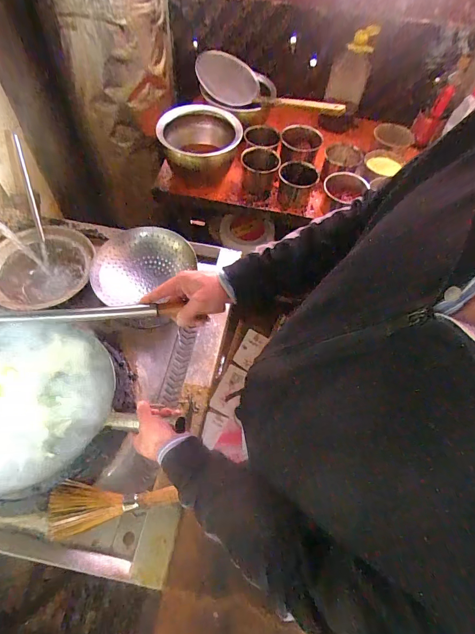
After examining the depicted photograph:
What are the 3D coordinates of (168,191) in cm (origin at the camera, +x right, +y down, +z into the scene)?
(-26.1, -46.3, 127.1)

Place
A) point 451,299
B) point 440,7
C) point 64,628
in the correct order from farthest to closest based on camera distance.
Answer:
point 440,7 → point 64,628 → point 451,299

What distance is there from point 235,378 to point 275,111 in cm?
109.8

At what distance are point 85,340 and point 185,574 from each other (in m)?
1.014

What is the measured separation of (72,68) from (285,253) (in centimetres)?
104.5

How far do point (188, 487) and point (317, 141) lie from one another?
1313 mm

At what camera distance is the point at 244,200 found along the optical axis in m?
1.249

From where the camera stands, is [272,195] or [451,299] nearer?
[451,299]

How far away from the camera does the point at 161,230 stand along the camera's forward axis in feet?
3.317

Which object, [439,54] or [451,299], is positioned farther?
[439,54]

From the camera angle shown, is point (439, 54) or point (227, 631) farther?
point (439, 54)

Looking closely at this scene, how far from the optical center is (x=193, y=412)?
763mm

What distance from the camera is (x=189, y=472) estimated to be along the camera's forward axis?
1.519ft

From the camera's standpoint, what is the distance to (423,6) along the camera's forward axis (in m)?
1.305

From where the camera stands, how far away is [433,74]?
4.633 ft

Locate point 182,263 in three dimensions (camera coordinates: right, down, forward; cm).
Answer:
(-16.7, -15.7, 100.7)

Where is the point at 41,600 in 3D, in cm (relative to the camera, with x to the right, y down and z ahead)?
(-71.4, 103.1, 111.1)

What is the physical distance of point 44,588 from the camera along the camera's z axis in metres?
1.138

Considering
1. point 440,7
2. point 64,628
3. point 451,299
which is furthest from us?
point 440,7

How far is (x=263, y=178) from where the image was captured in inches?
50.93

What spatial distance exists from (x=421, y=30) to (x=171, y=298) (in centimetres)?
152.9

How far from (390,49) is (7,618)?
249.8 cm

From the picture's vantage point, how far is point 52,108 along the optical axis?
121.2 centimetres
